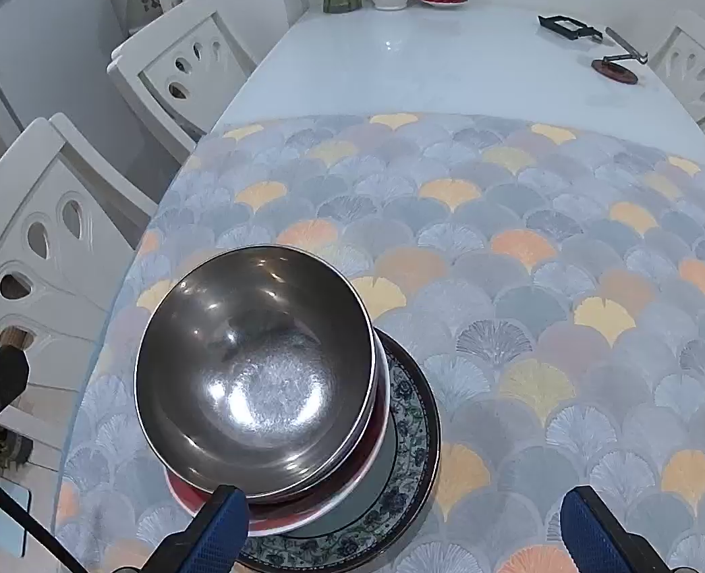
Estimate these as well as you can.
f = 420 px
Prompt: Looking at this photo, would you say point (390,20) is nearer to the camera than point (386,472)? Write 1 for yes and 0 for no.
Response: 0

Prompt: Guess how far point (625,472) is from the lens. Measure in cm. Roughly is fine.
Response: 23 centimeters

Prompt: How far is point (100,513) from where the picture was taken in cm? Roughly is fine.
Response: 28 centimeters

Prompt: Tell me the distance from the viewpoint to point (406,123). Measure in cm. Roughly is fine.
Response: 51 centimeters

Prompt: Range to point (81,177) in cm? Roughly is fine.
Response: 50 centimeters

